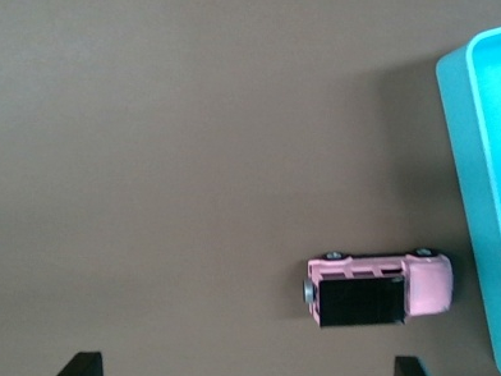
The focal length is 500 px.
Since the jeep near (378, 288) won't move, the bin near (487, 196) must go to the left in the image to meet it.
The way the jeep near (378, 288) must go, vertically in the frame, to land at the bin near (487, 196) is up.
